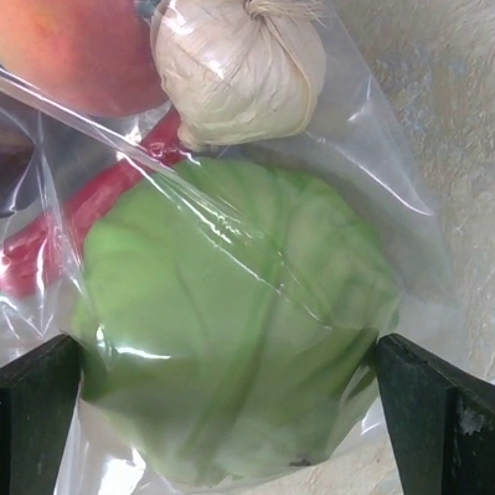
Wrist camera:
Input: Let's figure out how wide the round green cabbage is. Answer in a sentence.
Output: The breadth of the round green cabbage is about 8.0 cm.
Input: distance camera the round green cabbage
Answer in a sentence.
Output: The depth of the round green cabbage is 13.7 cm.
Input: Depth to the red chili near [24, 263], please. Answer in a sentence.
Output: The red chili near [24, 263] is at a depth of 22.3 cm.
